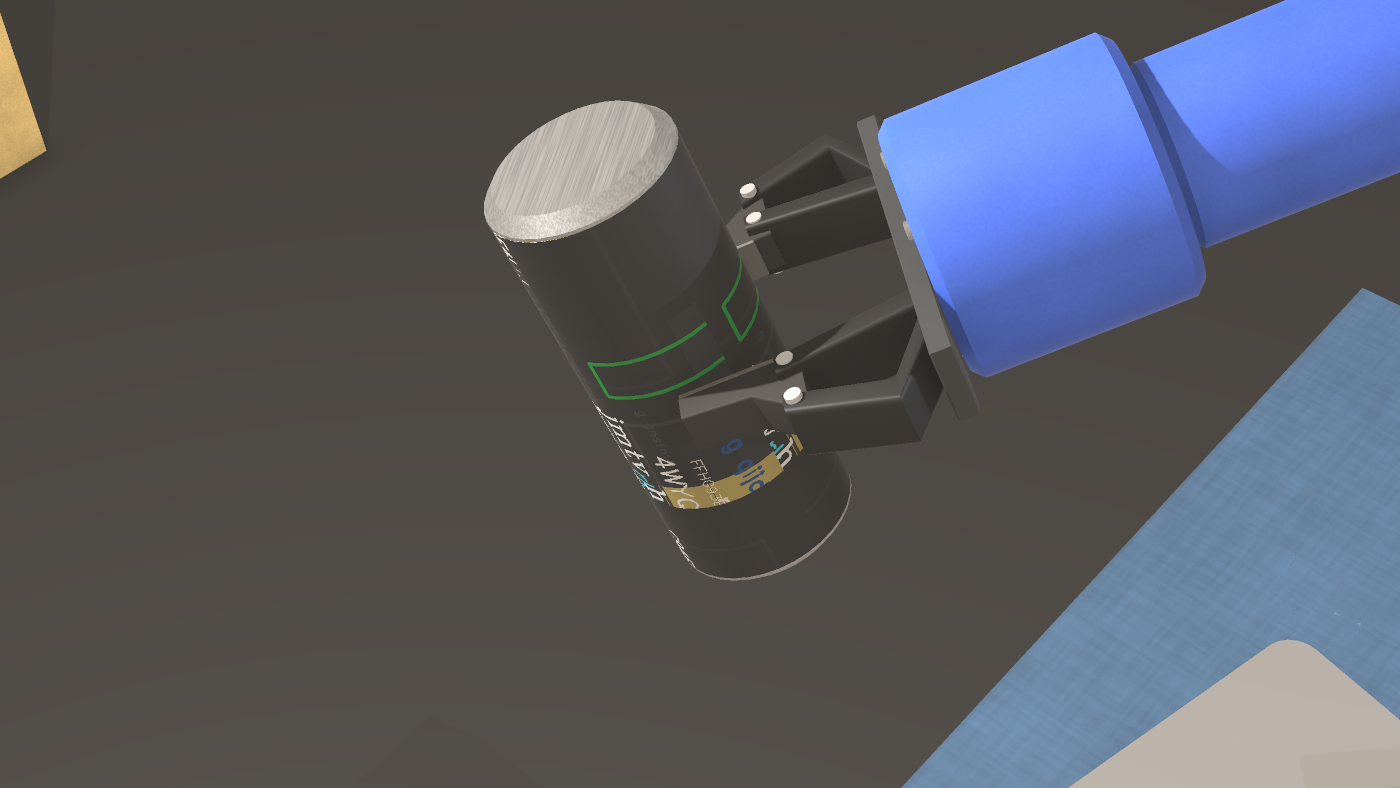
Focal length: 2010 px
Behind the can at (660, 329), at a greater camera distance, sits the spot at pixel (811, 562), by 120.7 cm.
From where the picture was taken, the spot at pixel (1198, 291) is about 50.9 cm away.
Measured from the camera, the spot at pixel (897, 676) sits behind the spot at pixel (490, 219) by 112.6 cm.
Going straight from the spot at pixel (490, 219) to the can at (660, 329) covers 5.0 cm.
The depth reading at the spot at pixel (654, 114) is 50.1 cm.
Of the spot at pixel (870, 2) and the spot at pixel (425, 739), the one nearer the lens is the spot at pixel (425, 739).
